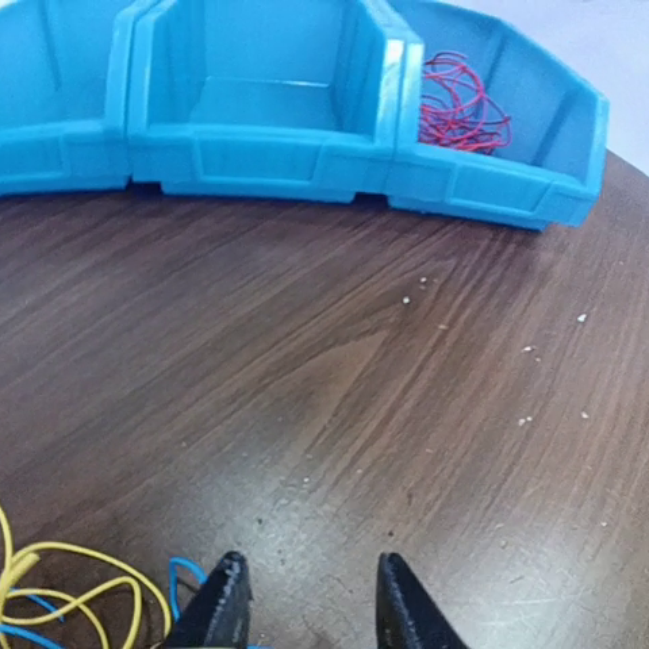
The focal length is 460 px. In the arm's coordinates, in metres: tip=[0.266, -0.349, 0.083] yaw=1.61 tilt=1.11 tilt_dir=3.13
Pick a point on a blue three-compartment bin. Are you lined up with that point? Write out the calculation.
Blue three-compartment bin: at (217, 98)
Going straight down, the gripper lands at: (289, 604)
Gap right in the picture: about -0.084 m
Gap up in the picture: about 0.386 m
Picture right, in the arm's axes = (cos(yaw), sin(yaw)) = (cos(1.61), sin(1.61)) = (-0.039, 0.999)
Picture up, in the arm's axes = (-sin(yaw), cos(yaw)) = (-0.999, -0.039)
Move = gap right * picture right + gap up * picture up = -0.084 * (-0.039, 0.999) + 0.386 * (-0.999, -0.039) = (-0.382, -0.099) m
Target = tip + move = (0.266, -0.349) + (-0.382, -0.099) = (-0.116, -0.448) m
Distance to move = sqrt((-0.382)^2 + (-0.099)^2) = 0.395 m
Lined up (within 0.02 m)? 0.395 >= 0.02, so no
